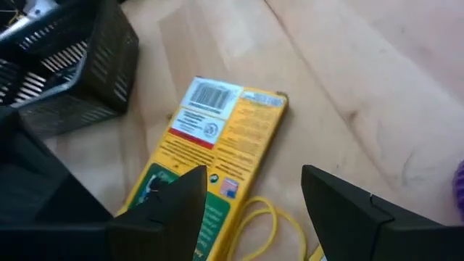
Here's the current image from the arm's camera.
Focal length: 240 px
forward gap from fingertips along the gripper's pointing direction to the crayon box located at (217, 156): 25 mm
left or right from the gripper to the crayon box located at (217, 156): left
